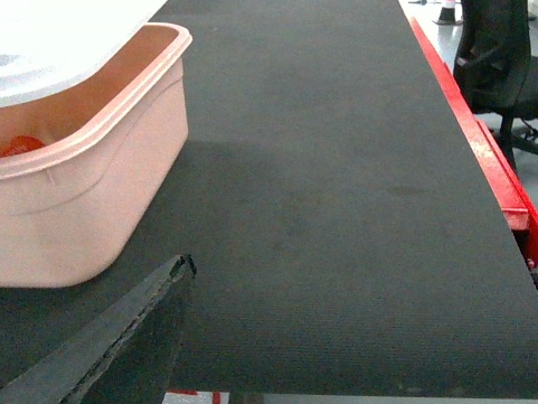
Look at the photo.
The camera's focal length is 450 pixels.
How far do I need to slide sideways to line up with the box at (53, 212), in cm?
I'd say 20.9 centimetres to the left.
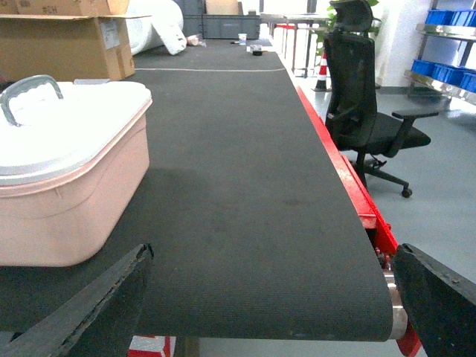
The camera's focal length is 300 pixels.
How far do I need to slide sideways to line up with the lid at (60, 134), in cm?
I'd say 21.8 centimetres to the left.
